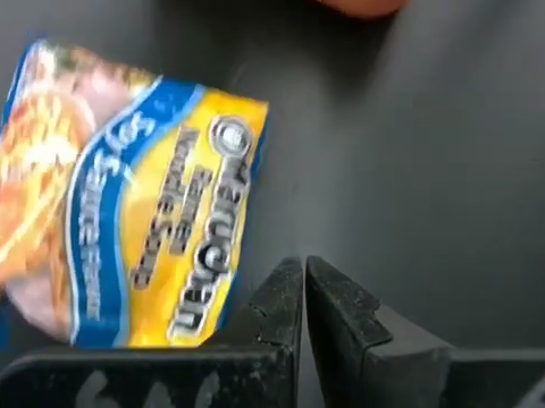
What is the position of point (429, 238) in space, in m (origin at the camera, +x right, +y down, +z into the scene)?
(0.084, 0.018, 0.196)

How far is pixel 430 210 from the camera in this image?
0.201 m

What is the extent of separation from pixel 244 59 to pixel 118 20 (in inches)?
3.02

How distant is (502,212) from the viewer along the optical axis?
8.10 inches

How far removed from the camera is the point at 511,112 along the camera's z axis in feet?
0.747

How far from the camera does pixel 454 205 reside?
0.203 m

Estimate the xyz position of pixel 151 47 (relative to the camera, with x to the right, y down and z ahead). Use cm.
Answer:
(-6.9, -9.0, 21.0)

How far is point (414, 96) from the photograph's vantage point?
22.2 centimetres

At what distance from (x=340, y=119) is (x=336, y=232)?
6.7 cm

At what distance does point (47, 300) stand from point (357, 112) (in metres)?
0.179

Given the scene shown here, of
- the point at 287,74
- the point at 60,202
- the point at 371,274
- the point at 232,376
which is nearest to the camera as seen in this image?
the point at 232,376

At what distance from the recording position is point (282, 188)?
194mm

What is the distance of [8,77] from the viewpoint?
194 millimetres

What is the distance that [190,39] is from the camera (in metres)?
0.215

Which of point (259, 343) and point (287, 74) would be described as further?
point (287, 74)

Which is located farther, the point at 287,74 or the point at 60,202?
the point at 287,74

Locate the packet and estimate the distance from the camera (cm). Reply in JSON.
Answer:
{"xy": [108, 198], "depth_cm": 14.4}
